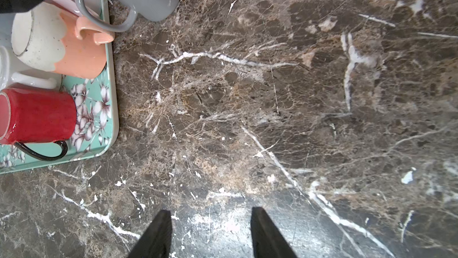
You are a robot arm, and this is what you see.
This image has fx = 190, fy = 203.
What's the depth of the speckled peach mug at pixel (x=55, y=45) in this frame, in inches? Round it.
about 10 inches

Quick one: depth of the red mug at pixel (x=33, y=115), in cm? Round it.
about 29 centimetres

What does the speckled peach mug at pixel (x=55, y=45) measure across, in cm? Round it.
about 8 centimetres

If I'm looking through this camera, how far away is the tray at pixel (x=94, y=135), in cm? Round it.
about 33 centimetres

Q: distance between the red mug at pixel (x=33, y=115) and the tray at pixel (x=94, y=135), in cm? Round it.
about 9 centimetres

